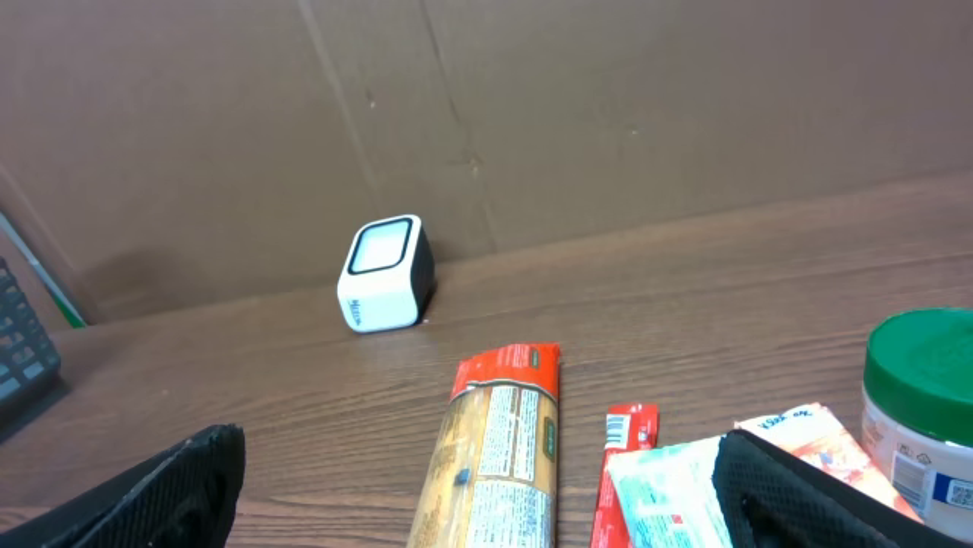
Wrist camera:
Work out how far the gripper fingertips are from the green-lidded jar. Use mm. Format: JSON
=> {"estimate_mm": 210}
